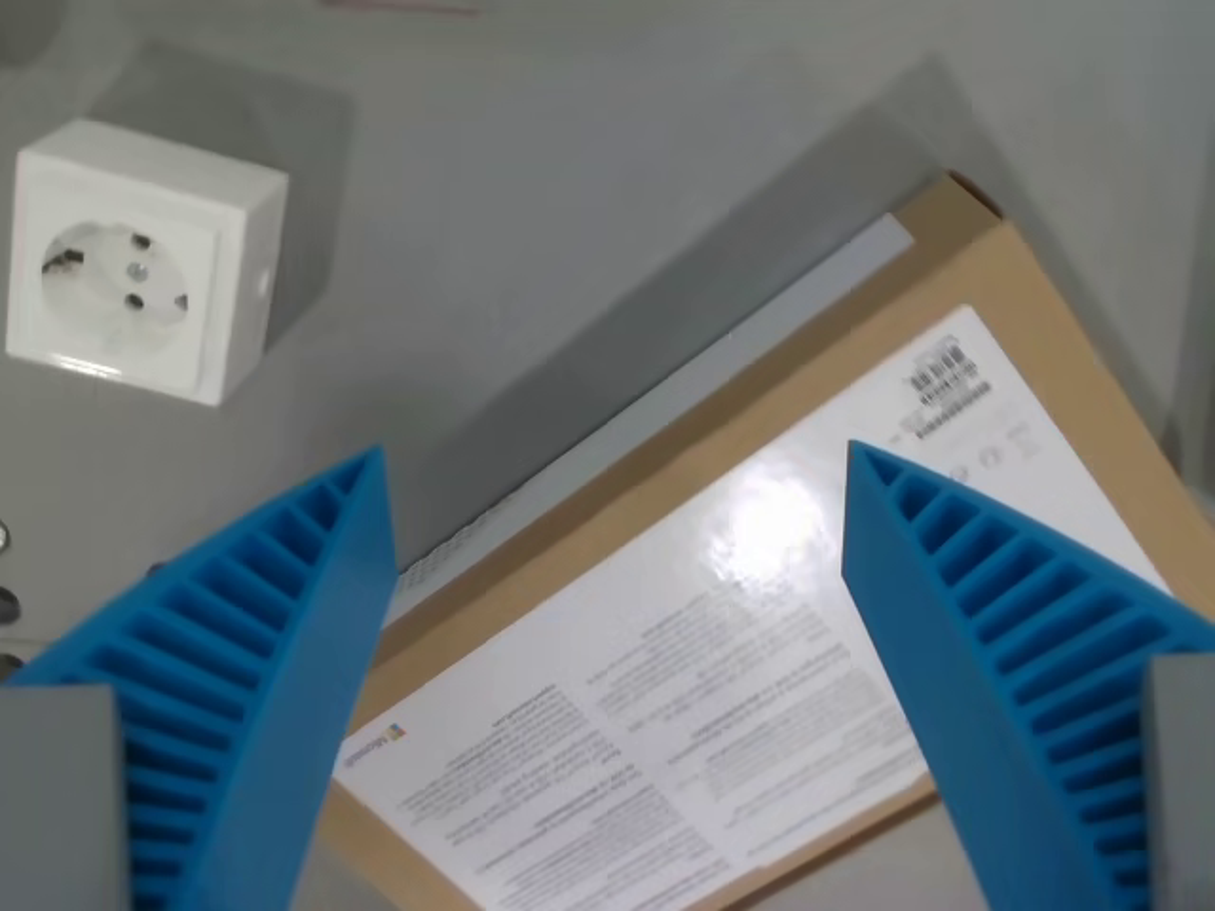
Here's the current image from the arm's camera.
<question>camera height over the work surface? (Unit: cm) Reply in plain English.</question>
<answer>The lens's height over the work surface is 35.8 centimetres.</answer>
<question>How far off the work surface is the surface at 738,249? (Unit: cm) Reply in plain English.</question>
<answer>The surface at 738,249 is 0.0 centimetres above the work surface.</answer>
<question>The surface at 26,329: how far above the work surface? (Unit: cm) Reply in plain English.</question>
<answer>Measured up from the work surface, the surface at 26,329 is at 4.8 centimetres.</answer>
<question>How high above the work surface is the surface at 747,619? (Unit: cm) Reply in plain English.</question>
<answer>Relative to the work surface, the height of the surface at 747,619 is 6.2 centimetres.</answer>
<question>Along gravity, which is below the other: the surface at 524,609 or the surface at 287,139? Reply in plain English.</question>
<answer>The one that's lower is the surface at 287,139.</answer>
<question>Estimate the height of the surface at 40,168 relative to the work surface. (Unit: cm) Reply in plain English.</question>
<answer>Measured up from the work surface, the surface at 40,168 is at 4.8 centimetres.</answer>
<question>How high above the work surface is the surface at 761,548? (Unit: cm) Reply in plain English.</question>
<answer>The surface at 761,548 is 6.1 centimetres above the work surface.</answer>
